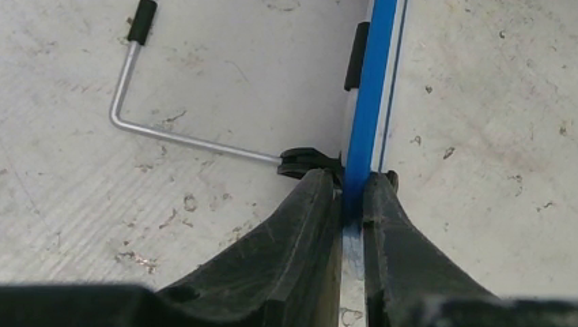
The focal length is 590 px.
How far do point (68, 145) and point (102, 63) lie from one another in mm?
50

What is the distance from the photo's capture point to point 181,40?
0.36 meters

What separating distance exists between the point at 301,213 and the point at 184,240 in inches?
9.22

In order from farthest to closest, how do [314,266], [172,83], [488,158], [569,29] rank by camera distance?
[569,29] > [488,158] > [172,83] > [314,266]

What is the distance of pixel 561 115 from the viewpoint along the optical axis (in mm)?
400

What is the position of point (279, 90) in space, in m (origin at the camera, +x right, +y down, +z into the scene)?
(-0.005, -0.045, 0.363)

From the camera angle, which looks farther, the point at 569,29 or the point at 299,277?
the point at 569,29

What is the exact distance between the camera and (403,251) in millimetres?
91

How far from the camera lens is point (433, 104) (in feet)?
1.25

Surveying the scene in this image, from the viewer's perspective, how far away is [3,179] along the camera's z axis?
0.33 meters

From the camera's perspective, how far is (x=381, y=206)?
0.375ft

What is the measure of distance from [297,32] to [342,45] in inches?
1.20

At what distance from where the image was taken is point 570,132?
0.40 meters

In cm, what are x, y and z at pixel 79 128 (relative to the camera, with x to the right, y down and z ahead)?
(-11.2, -2.0, 33.7)

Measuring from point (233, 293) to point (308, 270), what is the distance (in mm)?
14

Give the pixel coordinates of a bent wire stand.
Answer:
(143, 19)

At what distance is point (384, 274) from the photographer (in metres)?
0.08

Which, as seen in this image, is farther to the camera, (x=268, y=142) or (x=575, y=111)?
(x=575, y=111)
